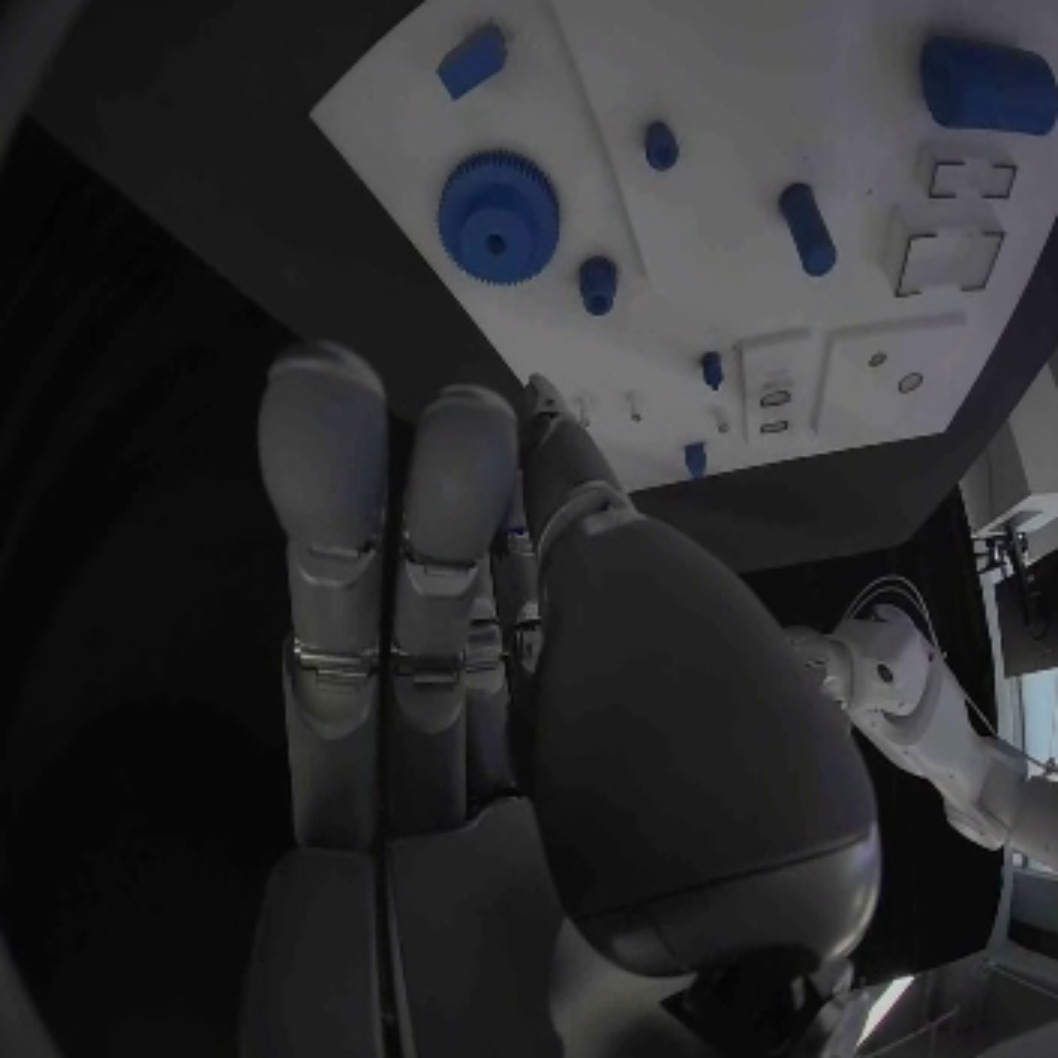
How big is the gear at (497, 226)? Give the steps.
Real span ≈ 5.5 cm
Edge pixels: (497, 151), (497, 284)
Span in pixels = 284 − 151 = 133 px
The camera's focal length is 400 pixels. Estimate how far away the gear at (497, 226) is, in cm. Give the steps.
Depth = focal length × real span ÷ span in pixels = 400 × 5.5 ÷ 133 = 16.5 cm
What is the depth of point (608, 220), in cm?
18.4
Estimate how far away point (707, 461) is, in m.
0.395
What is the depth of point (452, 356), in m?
0.273
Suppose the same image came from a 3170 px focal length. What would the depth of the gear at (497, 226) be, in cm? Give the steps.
Depth = focal length × real span ÷ span in pixels = 3170 × 5.5 ÷ 133 = 131.1 cm
